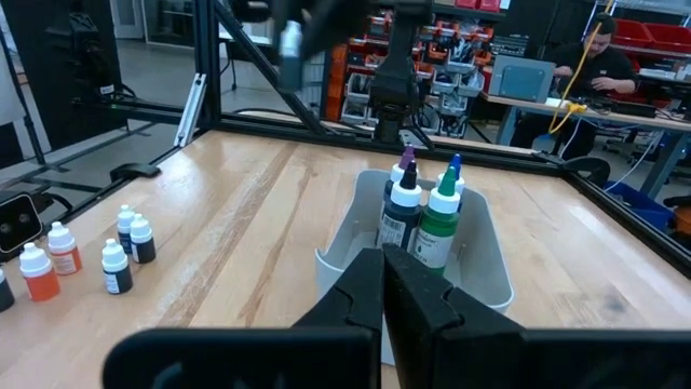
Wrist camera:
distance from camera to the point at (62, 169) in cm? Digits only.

215.1

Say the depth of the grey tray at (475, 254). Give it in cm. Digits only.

34.4

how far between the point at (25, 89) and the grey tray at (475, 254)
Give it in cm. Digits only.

275.4

